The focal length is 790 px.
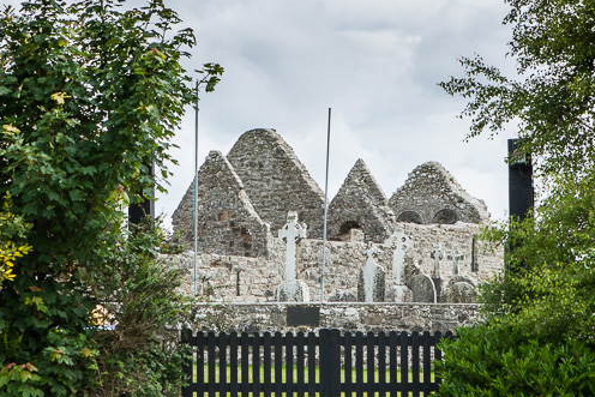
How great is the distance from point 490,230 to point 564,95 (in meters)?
7.52

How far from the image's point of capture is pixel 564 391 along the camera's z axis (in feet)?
22.9

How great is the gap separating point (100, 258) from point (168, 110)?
5.24 feet

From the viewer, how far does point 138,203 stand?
8.35m

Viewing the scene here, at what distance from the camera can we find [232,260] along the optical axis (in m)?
24.1

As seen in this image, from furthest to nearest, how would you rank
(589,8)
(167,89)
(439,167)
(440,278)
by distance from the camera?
(439,167), (440,278), (589,8), (167,89)

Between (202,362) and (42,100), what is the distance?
331cm

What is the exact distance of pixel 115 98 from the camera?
7490 mm

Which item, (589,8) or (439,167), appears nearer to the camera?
(589,8)

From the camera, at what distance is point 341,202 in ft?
112

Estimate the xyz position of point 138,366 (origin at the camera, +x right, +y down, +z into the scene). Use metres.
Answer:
(-1.60, 1.70, 7.92)

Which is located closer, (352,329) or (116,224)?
(116,224)

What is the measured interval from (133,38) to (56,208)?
1.80 metres

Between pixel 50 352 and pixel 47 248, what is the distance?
966 millimetres

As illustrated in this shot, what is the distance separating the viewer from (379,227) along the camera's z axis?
32652 millimetres

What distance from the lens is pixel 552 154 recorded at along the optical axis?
48.4ft

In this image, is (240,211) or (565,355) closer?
(565,355)

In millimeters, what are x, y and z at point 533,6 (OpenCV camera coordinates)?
(4880, -3973, 16480)

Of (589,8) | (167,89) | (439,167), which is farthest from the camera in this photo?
(439,167)

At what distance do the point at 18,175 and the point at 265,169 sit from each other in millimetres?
27977

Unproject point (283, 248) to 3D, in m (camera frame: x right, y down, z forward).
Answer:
(-0.49, 1.77, 27.73)

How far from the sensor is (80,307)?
25.0ft

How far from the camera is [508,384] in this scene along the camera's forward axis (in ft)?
23.6
